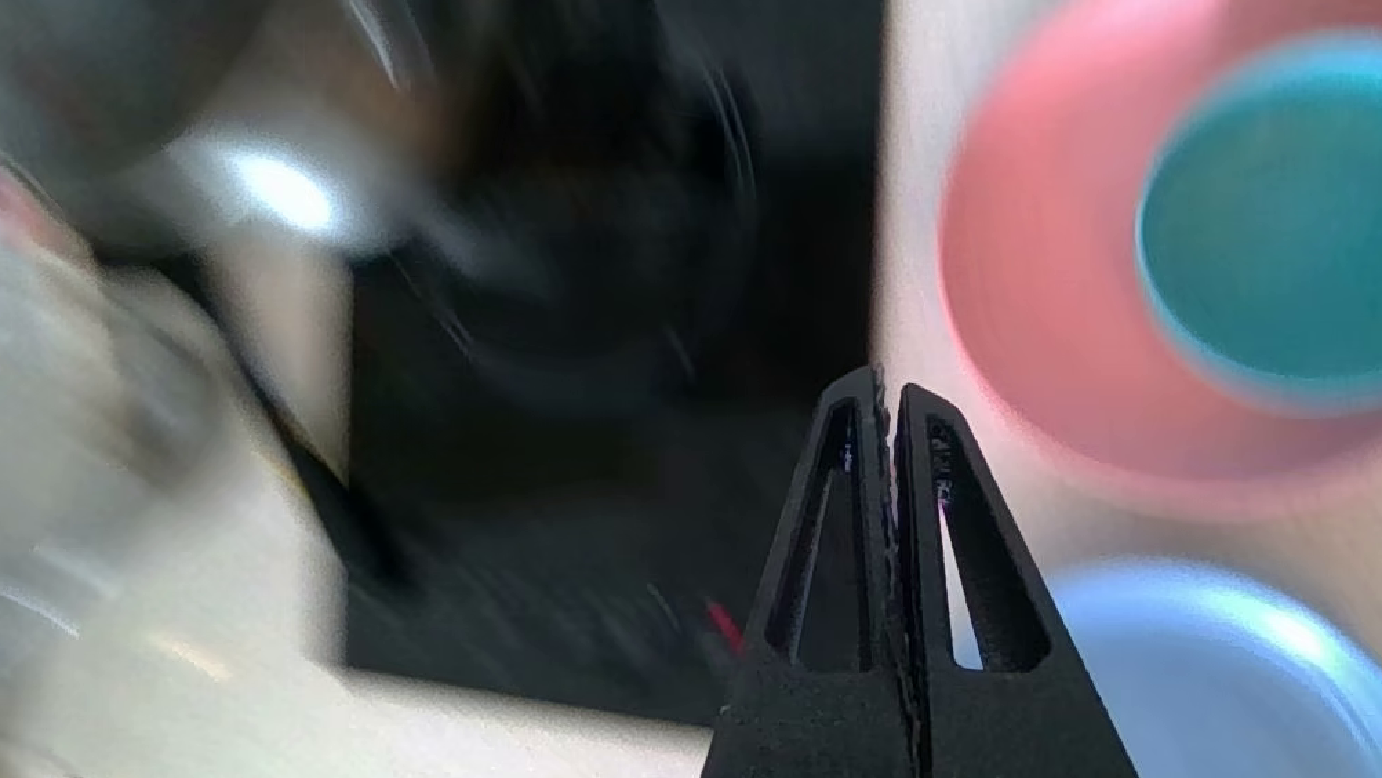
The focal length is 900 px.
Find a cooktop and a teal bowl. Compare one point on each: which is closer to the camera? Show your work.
Cooktop: at (597, 363), depth ≈ 43.8 cm
Teal bowl: at (1338, 200), depth ≈ 32.8 cm
Compare the depths: 32.8 < 43.8
Closer: teal bowl
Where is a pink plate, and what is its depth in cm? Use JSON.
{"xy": [1185, 453], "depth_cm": 33.7}
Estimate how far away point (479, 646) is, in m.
0.460
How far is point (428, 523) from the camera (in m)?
0.472
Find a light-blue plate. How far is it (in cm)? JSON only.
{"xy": [1295, 773], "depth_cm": 33.5}
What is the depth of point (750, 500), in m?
0.410
